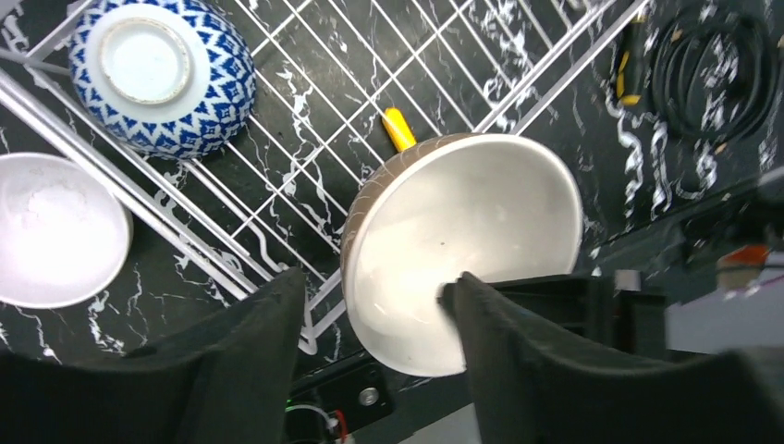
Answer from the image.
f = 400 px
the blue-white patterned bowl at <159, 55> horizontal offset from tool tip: 13.1 centimetres left
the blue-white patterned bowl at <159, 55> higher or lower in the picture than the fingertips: higher
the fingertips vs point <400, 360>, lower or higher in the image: higher
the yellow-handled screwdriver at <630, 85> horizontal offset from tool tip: 25.7 centimetres right
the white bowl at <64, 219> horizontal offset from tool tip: 25.1 centimetres left
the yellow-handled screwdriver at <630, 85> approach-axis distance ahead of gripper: 29.4 centimetres
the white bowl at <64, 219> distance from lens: 31.2 centimetres
